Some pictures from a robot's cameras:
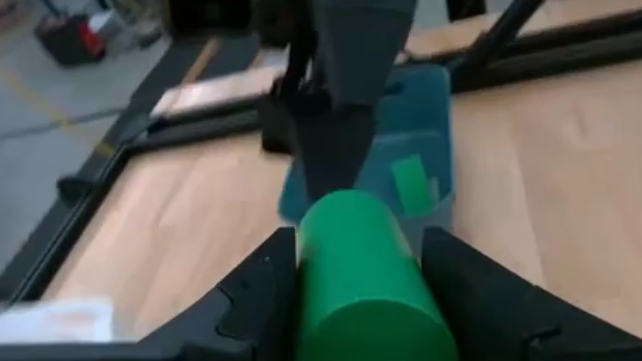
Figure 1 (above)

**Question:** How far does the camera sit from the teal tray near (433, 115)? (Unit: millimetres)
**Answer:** 481 mm

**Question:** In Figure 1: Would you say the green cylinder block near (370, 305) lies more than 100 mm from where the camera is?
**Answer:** no

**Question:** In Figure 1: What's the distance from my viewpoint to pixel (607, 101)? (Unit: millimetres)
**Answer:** 445 mm

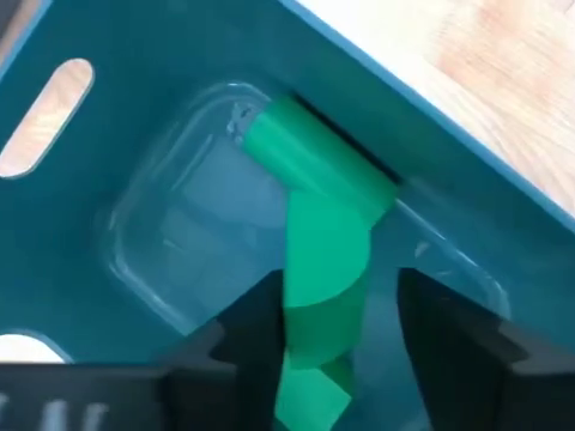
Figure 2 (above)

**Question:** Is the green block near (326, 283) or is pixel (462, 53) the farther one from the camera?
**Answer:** pixel (462, 53)

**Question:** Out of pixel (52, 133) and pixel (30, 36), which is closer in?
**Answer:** pixel (30, 36)

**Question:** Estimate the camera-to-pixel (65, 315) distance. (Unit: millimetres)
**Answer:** 159 mm

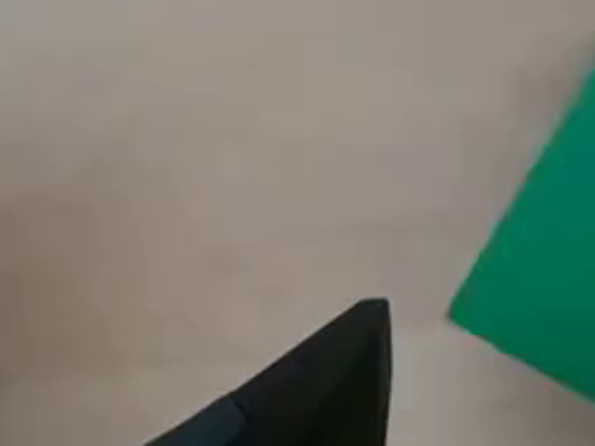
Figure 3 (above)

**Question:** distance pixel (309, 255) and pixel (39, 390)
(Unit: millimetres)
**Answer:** 83 mm

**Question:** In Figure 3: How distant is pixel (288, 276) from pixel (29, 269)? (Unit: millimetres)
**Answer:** 75 mm

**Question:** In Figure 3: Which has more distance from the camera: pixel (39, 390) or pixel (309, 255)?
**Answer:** pixel (39, 390)

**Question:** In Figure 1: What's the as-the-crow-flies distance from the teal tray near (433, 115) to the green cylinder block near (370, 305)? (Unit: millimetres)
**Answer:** 434 mm

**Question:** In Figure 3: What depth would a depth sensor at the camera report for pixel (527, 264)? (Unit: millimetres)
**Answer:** 118 mm

